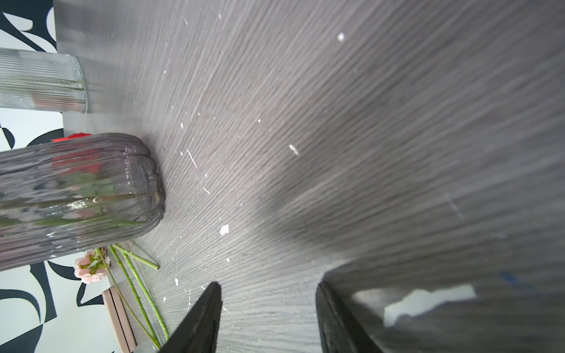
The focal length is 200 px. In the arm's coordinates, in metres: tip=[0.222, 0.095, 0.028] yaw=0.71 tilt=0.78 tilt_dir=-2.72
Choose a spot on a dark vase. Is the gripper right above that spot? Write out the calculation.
Dark vase: at (81, 190)
Spot straight below the gripper: (291, 273)
Gap right in the picture ≈ -0.158 m
Gap up in the picture ≈ 0.025 m
Picture right, in the arm's axes = (cos(yaw), sin(yaw)) = (cos(0.71), sin(0.71)) = (0.758, 0.652)
Picture up, in the arm's axes = (-sin(yaw), cos(yaw)) = (-0.652, 0.758)
Move = gap right × picture right + gap up × picture up = -0.158 × (0.758, 0.652) + 0.025 × (-0.652, 0.758) = (-0.136, -0.084) m
Target = tip + move = (0.222, 0.095) + (-0.136, -0.084) = (0.086, 0.011) m
Distance to move = √((-0.136)² + (-0.084)²) = 0.160 m
Lined up (within 0.02 m)? 0.160 ≥ 0.02, so no
